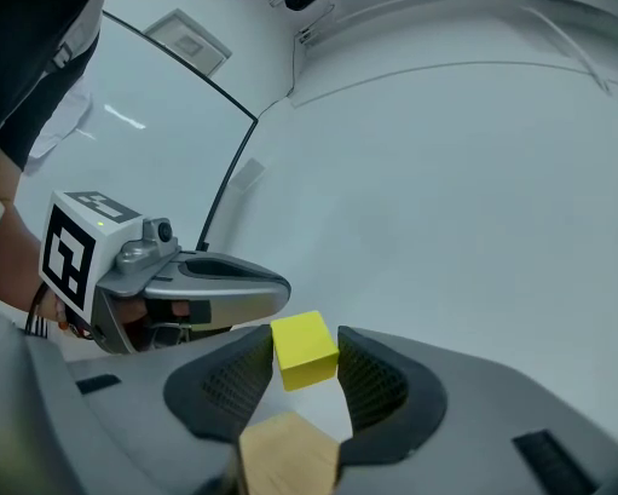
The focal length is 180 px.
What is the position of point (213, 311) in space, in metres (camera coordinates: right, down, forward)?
(-0.067, 0.046, 0.117)

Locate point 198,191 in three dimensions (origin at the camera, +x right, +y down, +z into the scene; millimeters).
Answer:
(-393, -195, 574)

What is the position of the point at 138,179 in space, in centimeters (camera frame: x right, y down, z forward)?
(-53.0, -20.3, 41.8)

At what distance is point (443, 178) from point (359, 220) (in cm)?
26.9

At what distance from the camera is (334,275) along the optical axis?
53.1cm

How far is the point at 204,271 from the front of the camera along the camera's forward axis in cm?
16.1

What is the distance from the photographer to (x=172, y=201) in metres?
0.513

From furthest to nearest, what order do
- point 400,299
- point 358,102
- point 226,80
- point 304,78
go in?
point 304,78
point 226,80
point 358,102
point 400,299

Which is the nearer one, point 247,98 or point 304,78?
point 247,98

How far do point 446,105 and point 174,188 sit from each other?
98.0 cm

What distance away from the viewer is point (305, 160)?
2.494ft

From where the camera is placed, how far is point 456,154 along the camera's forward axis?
40.6cm

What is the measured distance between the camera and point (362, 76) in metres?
0.714

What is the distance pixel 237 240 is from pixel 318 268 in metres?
0.500

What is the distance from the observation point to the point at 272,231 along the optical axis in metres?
0.739

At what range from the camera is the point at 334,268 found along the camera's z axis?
1.764ft

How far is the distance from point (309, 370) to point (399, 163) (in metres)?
0.596

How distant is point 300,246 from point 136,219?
530mm

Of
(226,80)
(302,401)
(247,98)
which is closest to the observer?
(302,401)

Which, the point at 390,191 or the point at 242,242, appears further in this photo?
the point at 242,242

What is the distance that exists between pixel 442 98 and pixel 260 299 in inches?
32.90

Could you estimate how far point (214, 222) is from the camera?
2.911 feet
